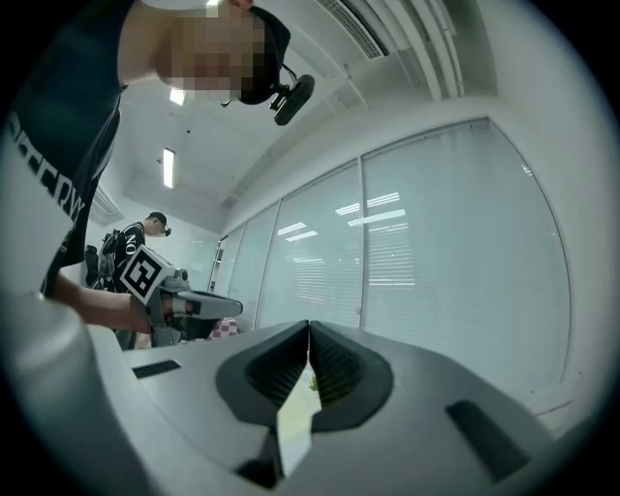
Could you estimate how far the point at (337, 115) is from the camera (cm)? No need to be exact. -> Its depth is about 153 centimetres.
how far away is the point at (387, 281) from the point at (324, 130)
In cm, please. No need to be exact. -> I'd say 204 centimetres.
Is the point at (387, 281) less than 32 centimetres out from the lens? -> No.
